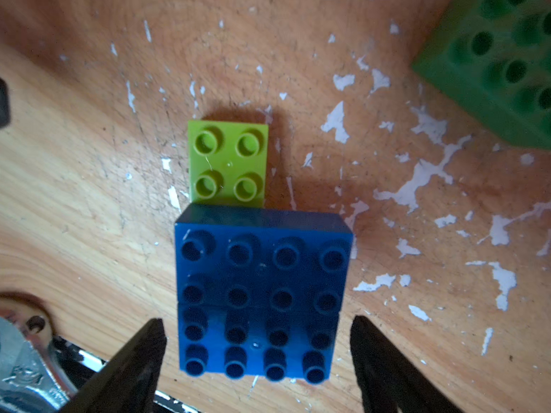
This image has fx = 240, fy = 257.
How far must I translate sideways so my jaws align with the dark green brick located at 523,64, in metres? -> right 0.093 m
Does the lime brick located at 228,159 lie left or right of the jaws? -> left
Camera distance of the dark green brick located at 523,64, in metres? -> 0.085 m
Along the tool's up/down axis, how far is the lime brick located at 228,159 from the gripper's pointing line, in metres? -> up 0.055 m
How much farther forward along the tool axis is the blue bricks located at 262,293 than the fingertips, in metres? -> 0.007 m
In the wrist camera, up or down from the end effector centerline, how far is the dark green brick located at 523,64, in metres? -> up 0.089 m
